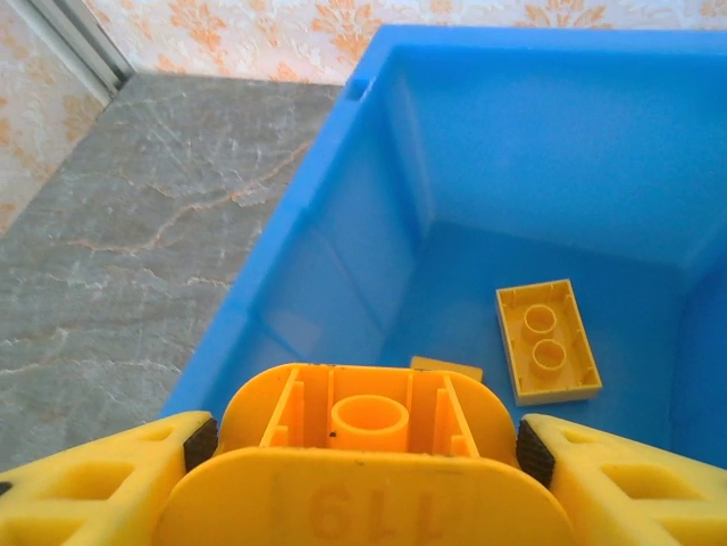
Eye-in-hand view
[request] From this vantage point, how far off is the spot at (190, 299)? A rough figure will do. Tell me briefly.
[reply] The spot at (190, 299) is at a depth of 27 centimeters.
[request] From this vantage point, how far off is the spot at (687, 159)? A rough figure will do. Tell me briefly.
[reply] The spot at (687, 159) is at a depth of 16 centimeters.
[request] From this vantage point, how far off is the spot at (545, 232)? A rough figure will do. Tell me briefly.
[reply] The spot at (545, 232) is at a depth of 22 centimeters.
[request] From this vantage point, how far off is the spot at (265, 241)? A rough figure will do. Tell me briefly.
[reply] The spot at (265, 241) is at a depth of 13 centimeters.
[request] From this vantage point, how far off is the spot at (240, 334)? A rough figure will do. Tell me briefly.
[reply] The spot at (240, 334) is at a depth of 12 centimeters.
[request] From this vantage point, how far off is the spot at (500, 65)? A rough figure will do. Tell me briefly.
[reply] The spot at (500, 65) is at a depth of 15 centimeters.
